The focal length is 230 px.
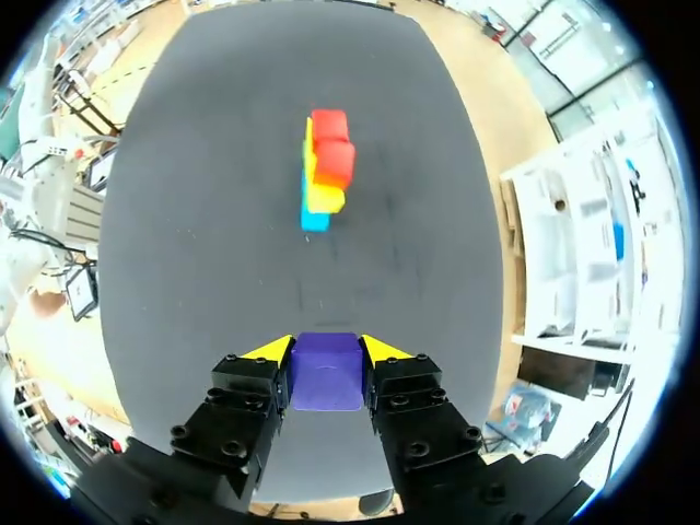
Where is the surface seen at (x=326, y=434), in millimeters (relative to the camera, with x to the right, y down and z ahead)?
(-13, 259, 259)

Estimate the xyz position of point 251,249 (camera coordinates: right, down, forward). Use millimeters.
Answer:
(-102, -6, 268)

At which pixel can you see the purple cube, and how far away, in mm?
[326,375], 95 mm

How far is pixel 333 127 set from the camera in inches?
6.78

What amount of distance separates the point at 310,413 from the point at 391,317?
0.572 feet

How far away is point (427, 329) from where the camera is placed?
29.7 cm

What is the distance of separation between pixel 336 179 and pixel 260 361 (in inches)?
5.72

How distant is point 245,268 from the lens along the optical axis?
26.5 cm

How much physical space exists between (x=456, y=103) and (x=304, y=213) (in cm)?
40.2

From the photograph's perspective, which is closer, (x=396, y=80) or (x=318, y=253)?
(x=318, y=253)

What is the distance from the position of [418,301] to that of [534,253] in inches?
54.49

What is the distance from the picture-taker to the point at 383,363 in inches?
3.31

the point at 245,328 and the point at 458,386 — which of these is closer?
the point at 245,328

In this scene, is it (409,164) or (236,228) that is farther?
(409,164)

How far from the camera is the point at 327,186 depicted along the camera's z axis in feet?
0.63

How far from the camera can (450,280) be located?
0.31 m

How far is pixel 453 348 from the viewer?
302 millimetres

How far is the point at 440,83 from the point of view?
35.1 cm
